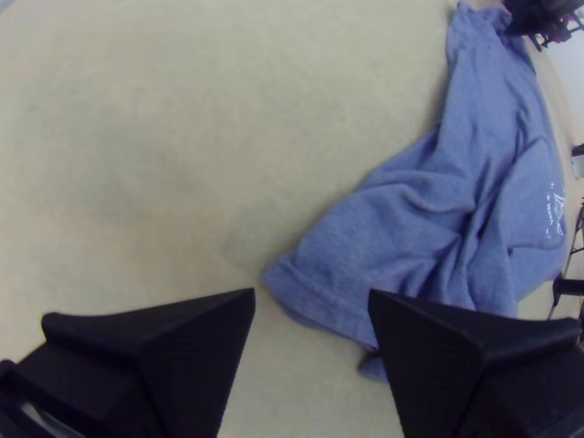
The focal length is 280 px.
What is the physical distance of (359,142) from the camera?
19.4 cm

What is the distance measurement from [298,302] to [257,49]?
17.7 centimetres

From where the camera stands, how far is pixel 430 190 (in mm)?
194

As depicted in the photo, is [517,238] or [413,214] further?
[517,238]

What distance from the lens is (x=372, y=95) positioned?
20.2 centimetres

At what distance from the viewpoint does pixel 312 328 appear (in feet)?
0.57

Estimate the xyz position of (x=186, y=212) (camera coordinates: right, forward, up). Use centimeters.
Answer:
(-6.2, 15.5, 0.4)

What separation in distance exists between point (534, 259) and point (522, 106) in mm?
234

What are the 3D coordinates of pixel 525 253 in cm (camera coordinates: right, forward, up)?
(27.2, 24.2, -3.9)

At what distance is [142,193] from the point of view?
0.485 feet

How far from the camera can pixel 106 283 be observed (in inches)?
5.39

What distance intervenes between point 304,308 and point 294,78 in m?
0.16

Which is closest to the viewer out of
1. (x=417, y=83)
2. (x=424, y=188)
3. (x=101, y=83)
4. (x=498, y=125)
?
(x=101, y=83)

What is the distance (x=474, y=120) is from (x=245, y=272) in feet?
0.90

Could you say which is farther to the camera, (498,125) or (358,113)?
(498,125)

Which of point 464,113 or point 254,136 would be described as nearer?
point 254,136

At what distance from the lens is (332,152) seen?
7.33 inches

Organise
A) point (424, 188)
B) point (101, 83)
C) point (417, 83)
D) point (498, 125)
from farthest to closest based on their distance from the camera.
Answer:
point (498, 125), point (417, 83), point (424, 188), point (101, 83)

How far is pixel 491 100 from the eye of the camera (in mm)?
265

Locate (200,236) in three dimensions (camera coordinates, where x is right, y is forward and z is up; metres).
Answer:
(-0.053, 0.157, -0.010)

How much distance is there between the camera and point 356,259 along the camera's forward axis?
6.95 inches

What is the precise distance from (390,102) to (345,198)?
98 millimetres

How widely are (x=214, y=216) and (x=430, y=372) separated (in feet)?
0.45
